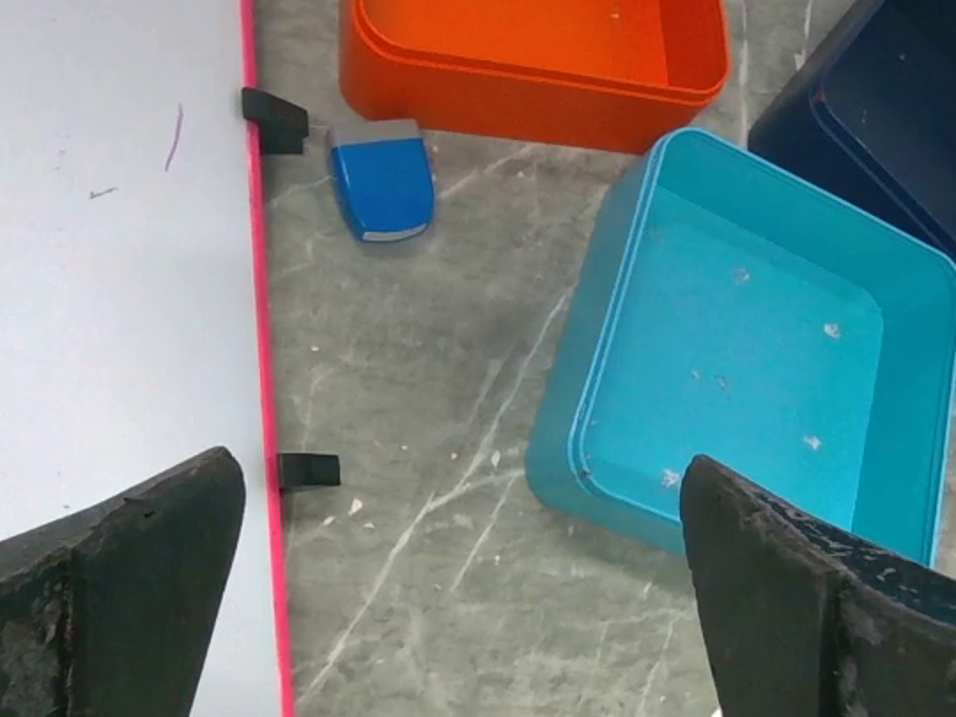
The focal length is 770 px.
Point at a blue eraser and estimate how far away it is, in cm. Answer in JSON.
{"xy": [379, 154], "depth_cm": 34.6}
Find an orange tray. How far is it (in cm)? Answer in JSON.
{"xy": [537, 41], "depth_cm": 41.0}
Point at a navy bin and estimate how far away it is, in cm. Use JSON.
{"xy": [942, 115], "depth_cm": 49.6}
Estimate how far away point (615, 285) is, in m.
0.332
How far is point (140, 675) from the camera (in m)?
0.106
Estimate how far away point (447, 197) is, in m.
0.376
